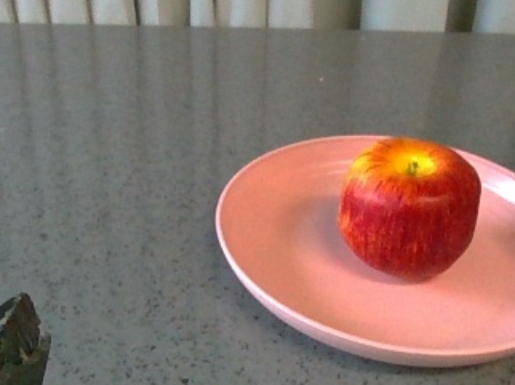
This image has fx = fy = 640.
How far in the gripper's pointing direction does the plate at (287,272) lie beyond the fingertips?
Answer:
Approximately 190 mm.
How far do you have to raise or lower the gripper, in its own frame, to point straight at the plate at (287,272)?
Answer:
Down by 149 mm.
